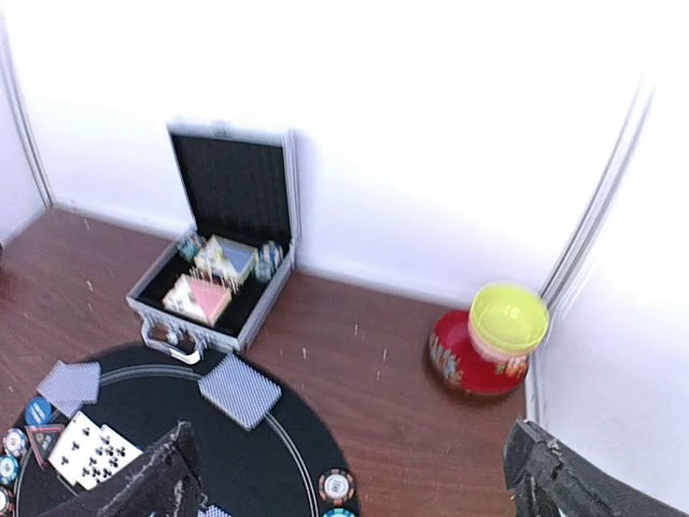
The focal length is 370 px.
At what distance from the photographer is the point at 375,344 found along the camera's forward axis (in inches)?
20.49

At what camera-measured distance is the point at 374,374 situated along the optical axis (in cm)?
48.1

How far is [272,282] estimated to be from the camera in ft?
1.820

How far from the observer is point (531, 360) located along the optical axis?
51.9cm

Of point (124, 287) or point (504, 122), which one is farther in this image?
point (124, 287)

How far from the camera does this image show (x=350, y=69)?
42.7 cm

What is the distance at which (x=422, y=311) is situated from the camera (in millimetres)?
578

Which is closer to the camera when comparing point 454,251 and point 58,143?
point 454,251

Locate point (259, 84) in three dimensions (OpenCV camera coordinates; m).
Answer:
(-0.127, -0.241, 0.468)

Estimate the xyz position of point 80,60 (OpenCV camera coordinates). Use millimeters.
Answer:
(-513, -370, 494)

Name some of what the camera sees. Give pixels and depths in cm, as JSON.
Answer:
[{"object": "red plate", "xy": [468, 372], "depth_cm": 48.6}]

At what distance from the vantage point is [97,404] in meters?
0.382

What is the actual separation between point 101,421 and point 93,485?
9.0cm

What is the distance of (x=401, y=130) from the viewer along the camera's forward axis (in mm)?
461

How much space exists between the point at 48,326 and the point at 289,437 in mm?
446

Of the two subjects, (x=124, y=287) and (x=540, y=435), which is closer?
(x=540, y=435)

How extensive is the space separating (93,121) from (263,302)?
51.7 centimetres

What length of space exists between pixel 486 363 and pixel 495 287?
0.114 metres
